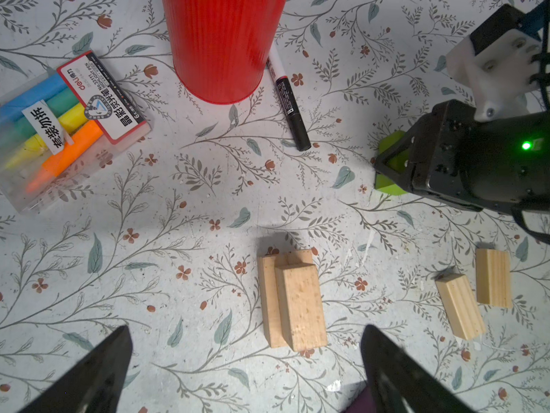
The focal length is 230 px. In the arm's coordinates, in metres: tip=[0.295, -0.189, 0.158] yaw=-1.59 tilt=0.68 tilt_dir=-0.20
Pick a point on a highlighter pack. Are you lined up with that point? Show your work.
Highlighter pack: pixel (42, 139)
Going straight down, the gripper lands at: (223, 290)
Error right in the image ≈ -0.171 m
Error up in the image ≈ 0.133 m
Image right, in the arm's axes = (cos(yaw), sin(yaw)) = (cos(-1.59), sin(-1.59)) = (-0.019, -1.000)
Image up, in the arm's axes = (-sin(yaw), cos(yaw)) = (1.000, -0.019)
Move = error right * image right + error up * image up = -0.171 * (-0.019, -1.000) + 0.133 * (1.000, -0.019) = (0.136, 0.168) m
Goal = tip + move = (0.295, -0.189) + (0.136, 0.168) = (0.431, -0.021) m
Distance to move = sqrt(0.136^2 + 0.168^2) = 0.216 m
Lined up (within 0.02 m)? 0.216 >= 0.02, so no
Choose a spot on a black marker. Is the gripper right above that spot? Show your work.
Black marker: pixel (285, 95)
Going straight down, the gripper lands at: (223, 290)
Error right in the image ≈ 0.067 m
Error up in the image ≈ 0.199 m
Image right, in the arm's axes = (cos(yaw), sin(yaw)) = (cos(-1.59), sin(-1.59)) = (-0.019, -1.000)
Image up, in the arm's axes = (-sin(yaw), cos(yaw)) = (1.000, -0.019)
Move = error right * image right + error up * image up = 0.067 * (-0.019, -1.000) + 0.199 * (1.000, -0.019) = (0.198, -0.071) m
Goal = tip + move = (0.295, -0.189) + (0.198, -0.071) = (0.493, -0.260) m
Distance to move = sqrt(0.198^2 + (-0.071)^2) = 0.210 m
Lined up (within 0.02 m)? 0.210 >= 0.02, so no
